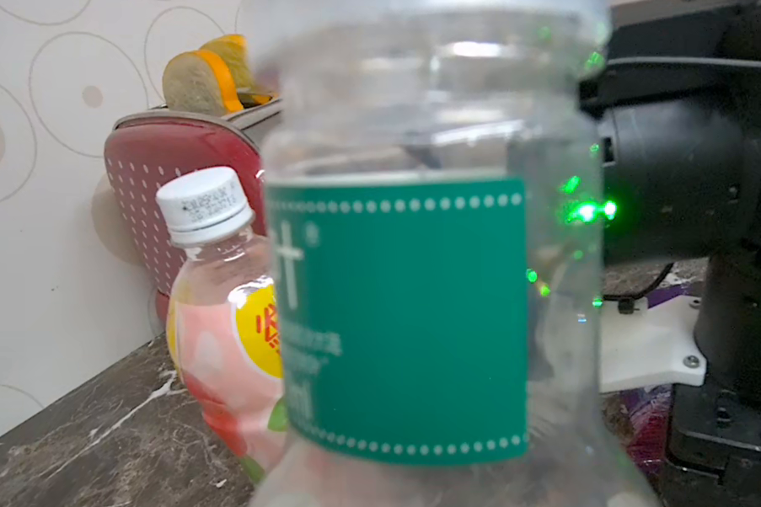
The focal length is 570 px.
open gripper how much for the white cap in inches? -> 1.2 in
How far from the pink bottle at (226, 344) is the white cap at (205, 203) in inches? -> 1.9 in
